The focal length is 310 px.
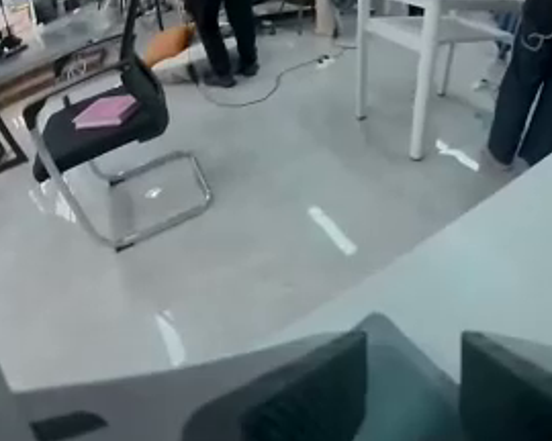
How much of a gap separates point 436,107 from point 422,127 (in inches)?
26.05

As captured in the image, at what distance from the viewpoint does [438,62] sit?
222.1cm

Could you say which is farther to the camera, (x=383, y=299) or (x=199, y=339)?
(x=199, y=339)

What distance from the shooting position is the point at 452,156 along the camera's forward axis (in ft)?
4.391

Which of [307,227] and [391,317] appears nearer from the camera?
[391,317]

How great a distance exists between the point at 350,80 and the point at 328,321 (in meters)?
2.265

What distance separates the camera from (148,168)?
5.492 ft

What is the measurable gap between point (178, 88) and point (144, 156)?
2.910 ft

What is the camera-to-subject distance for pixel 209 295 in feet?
3.617

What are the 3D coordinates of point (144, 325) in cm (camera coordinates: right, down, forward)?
(-44.5, 33.9, 107.1)

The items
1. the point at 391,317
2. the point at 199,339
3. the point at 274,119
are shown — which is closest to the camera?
the point at 391,317

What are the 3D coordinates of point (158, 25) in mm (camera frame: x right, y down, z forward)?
(-1587, -2228, 3544)

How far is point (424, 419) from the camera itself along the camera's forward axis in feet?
0.390

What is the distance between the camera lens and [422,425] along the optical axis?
117 mm

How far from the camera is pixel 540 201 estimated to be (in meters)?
0.183

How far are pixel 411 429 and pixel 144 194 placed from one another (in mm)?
1586

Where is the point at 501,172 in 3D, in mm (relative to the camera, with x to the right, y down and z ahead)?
(1054, -217, 1188)

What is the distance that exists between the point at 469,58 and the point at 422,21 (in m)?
1.560

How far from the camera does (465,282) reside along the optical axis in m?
0.159

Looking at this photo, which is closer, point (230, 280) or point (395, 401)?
point (395, 401)

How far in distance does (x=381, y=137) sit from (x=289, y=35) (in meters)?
2.290

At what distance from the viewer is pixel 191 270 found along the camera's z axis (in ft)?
3.902

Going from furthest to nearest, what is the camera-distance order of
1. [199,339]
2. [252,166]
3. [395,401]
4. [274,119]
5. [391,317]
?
[274,119], [252,166], [199,339], [391,317], [395,401]
